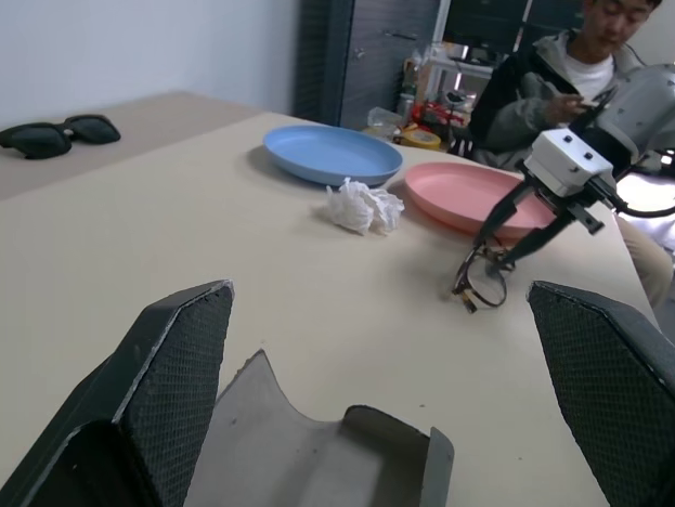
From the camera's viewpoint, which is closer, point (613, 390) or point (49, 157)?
point (613, 390)

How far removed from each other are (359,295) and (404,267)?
6.8 cm

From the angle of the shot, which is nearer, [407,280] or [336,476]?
[336,476]

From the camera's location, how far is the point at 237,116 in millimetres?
765

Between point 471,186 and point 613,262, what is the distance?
0.201 metres

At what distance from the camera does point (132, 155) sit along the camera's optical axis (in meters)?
0.543

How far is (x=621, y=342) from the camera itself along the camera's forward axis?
2.70 inches

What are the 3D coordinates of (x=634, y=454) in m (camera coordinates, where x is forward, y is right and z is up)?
(0.065, 0.046, -0.031)

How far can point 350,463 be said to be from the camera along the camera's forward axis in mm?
213

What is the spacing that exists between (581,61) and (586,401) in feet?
4.148

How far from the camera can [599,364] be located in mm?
74

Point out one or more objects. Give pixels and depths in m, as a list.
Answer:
- seated person (580, 61): 1.081 m

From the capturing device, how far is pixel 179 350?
0.240ft

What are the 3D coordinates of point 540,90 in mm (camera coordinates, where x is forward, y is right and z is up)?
(1126, 535, 431)

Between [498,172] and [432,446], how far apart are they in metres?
0.492

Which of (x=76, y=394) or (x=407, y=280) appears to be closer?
(x=76, y=394)

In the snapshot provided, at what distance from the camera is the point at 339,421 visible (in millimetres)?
226

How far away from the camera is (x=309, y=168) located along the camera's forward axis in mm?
509
